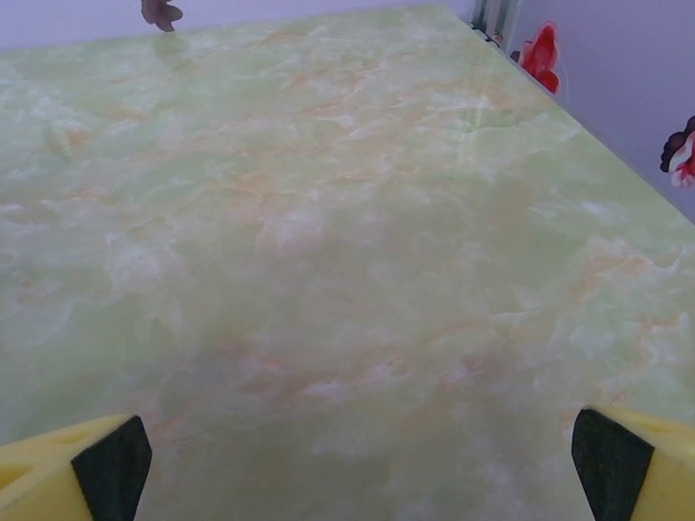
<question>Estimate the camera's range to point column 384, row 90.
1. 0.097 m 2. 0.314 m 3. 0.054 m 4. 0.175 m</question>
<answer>2</answer>
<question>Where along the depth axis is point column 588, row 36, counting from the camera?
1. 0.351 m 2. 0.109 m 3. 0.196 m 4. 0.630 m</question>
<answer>1</answer>
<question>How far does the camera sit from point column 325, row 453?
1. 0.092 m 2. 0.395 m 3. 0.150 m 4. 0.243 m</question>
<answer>3</answer>
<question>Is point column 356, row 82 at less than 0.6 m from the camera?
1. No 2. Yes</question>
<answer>2</answer>
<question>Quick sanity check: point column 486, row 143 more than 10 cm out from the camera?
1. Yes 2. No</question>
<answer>1</answer>
